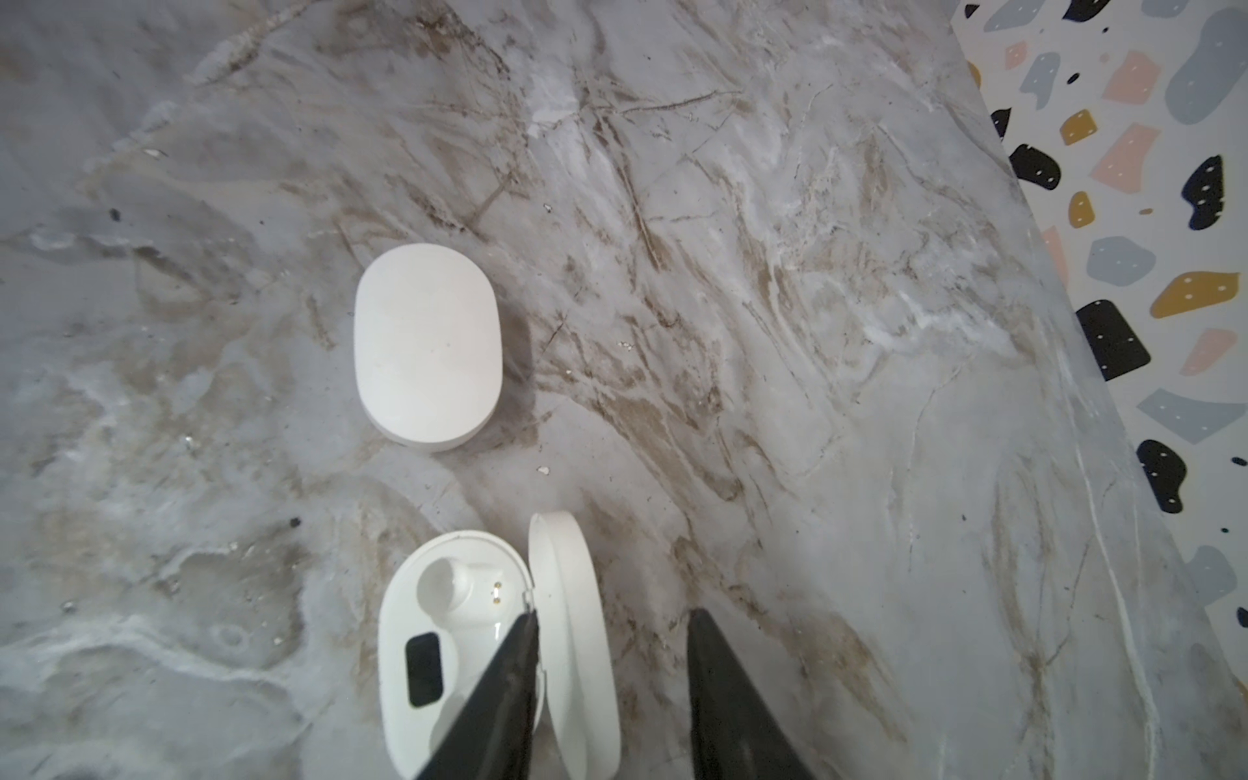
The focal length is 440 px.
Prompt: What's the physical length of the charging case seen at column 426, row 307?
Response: Roughly 6.0 cm.

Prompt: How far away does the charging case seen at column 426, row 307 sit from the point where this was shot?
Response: Roughly 13.1 cm.

